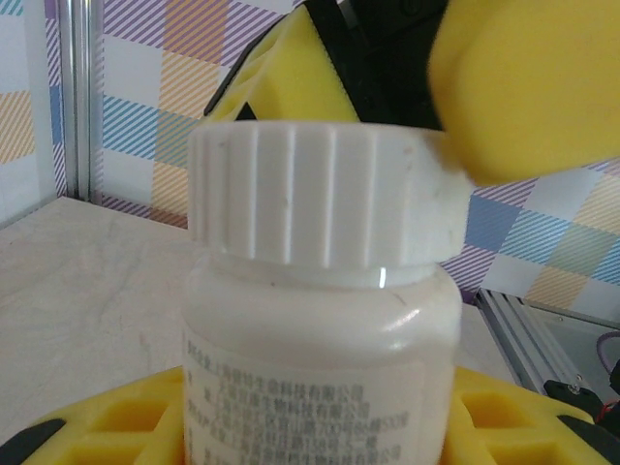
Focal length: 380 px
Estimate the real-world distance between pixel (142, 59) and pixel (617, 239).

That's roughly 82.5 centimetres.

Estimate the real-world distance between pixel (587, 379) and pixel (152, 399).

That's roughly 66.0 centimetres.

Estimate the real-world distance between pixel (16, 330) and pixel (139, 248).

That's roughly 19.2 centimetres.

What's the depth of pixel (587, 379) in this frame?

53.6 centimetres.

Which is farther from the spot the photo was taken from, pixel (142, 59) or pixel (152, 399)?

Pixel (142, 59) is the farther one.

is pixel (139, 248) more distant from the lens than pixel (16, 330)
Write 1 for yes and 0 for no.

1

For this photo, is pixel (617, 239) or pixel (18, 124) closer to the camera?

That's pixel (18, 124).

